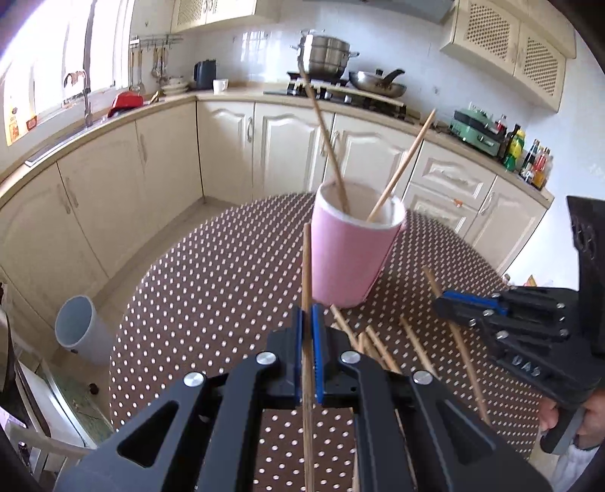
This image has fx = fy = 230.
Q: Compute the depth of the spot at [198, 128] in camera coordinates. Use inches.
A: 45.0 in.
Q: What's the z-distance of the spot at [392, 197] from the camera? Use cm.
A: 20.9 cm.
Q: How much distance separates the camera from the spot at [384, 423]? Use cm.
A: 4.9 cm.
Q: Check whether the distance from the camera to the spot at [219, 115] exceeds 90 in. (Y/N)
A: N.
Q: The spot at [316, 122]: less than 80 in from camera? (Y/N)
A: Y.
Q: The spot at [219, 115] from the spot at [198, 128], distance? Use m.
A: 0.183 m.
